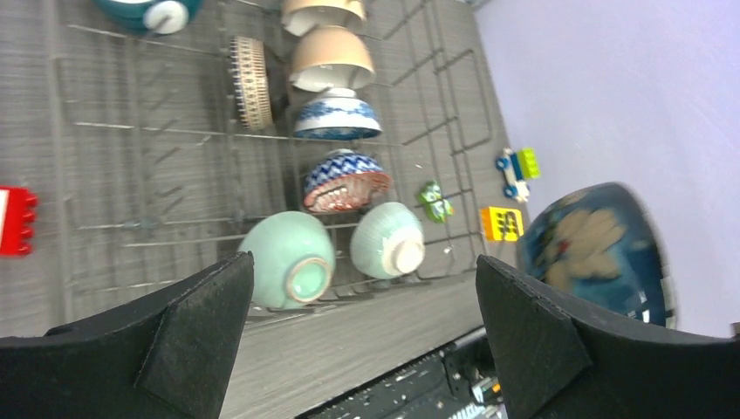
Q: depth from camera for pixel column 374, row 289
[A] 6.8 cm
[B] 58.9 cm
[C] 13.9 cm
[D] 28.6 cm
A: [B]
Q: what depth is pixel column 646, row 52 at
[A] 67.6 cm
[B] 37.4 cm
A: [A]
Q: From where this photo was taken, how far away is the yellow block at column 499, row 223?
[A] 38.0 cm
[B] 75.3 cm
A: [B]
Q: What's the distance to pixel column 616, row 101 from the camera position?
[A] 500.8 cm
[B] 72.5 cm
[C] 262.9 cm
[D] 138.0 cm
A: [B]
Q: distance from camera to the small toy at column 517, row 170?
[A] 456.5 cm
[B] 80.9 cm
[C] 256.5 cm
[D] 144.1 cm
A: [B]
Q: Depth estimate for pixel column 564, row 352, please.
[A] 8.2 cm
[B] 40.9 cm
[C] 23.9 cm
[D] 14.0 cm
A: [A]
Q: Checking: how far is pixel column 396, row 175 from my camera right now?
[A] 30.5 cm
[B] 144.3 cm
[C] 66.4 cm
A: [C]
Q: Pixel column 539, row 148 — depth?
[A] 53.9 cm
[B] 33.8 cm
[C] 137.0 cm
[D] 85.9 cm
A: [D]
